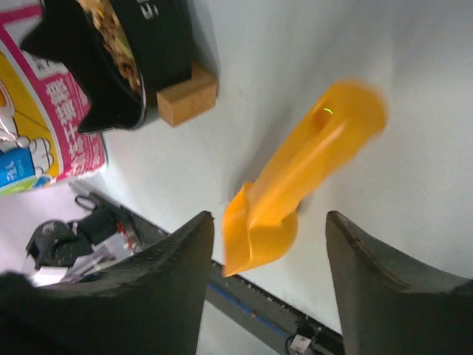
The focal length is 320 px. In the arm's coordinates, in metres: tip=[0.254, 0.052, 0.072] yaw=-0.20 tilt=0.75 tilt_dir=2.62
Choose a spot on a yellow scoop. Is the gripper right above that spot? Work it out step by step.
Yellow scoop: at (273, 206)
Where the gripper would land: (345, 154)
Error right in the image ≈ -0.023 m
Error up in the image ≈ -0.029 m
Image right, in the arm's axes = (cos(yaw), sin(yaw)) = (cos(-0.20), sin(-0.20)) = (0.980, -0.199)
Image up, in the arm's axes = (-sin(yaw), cos(yaw)) = (0.199, 0.980)
Move = error right * image right + error up * image up = -0.023 * (0.980, -0.199) + (-0.029) * (0.199, 0.980) = (-0.028, -0.024) m
Target = tip + move = (0.254, 0.052) + (-0.028, -0.024) = (0.226, 0.028) m
Distance to move = sqrt((-0.028)^2 + (-0.024)^2) = 0.037 m
Lined up (within 0.02 m)? 0.037 >= 0.02, so no
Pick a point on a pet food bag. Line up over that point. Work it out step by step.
Pet food bag: at (22, 149)
Where the gripper would land: (345, 154)
Error right in the image ≈ -0.317 m
Error up in the image ≈ -0.076 m
Image right, in the arm's axes = (cos(yaw), sin(yaw)) = (cos(-0.20), sin(-0.20)) = (0.980, -0.199)
Image up, in the arm's axes = (-sin(yaw), cos(yaw)) = (0.199, 0.980)
Move = error right * image right + error up * image up = -0.317 * (0.980, -0.199) + (-0.076) * (0.199, 0.980) = (-0.326, -0.011) m
Target = tip + move = (0.254, 0.052) + (-0.326, -0.011) = (-0.072, 0.041) m
Distance to move = sqrt((-0.326)^2 + (-0.011)^2) = 0.326 m
Lined up before moving (within 0.02 m)? 0.326 >= 0.02, so no
